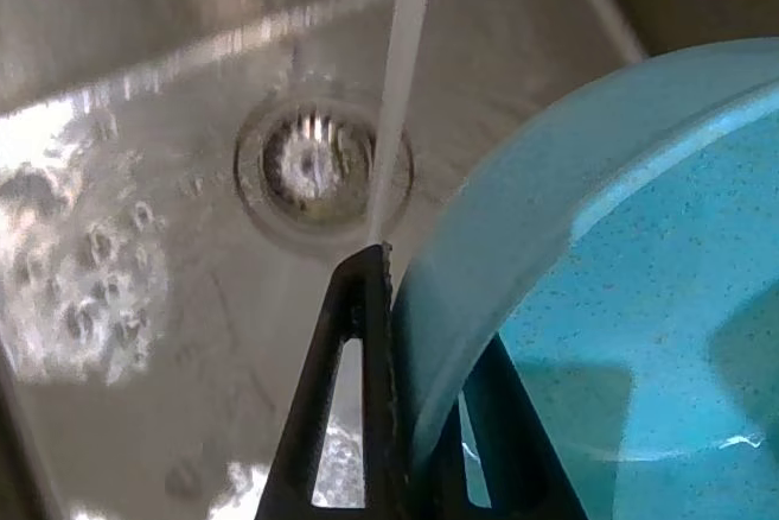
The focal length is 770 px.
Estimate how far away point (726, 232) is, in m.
0.147
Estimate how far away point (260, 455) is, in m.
0.446
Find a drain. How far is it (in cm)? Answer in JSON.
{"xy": [302, 167], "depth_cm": 49.0}
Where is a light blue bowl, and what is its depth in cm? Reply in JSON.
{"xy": [757, 245], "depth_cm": 14.8}
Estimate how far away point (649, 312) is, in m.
0.157
